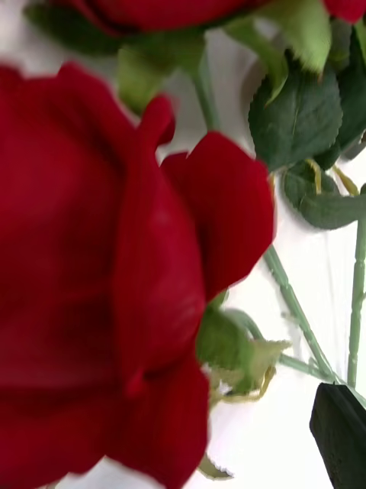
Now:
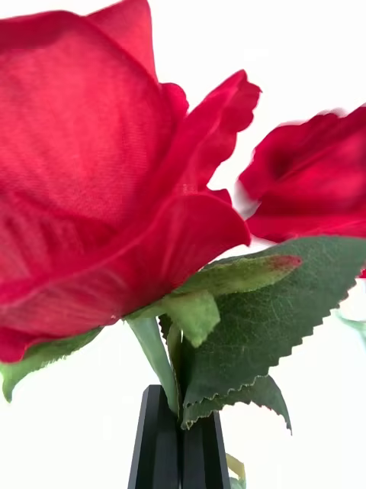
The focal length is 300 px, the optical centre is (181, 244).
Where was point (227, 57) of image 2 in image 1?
out of view
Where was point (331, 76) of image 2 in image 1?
out of view
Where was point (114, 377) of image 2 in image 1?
out of view
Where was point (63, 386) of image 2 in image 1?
out of view
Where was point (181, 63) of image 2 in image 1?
out of view
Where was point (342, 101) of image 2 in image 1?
out of view
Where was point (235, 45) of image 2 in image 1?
out of view
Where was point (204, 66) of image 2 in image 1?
out of view
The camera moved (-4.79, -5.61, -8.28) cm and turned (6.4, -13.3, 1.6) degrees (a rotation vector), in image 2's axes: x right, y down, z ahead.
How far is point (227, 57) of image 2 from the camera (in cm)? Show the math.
In image 1: out of view, so can't triangulate
Estimated depth ≈ 16.7 cm
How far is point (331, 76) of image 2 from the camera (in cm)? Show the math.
In image 1: out of view, so can't triangulate
Estimated depth ≈ 18.7 cm
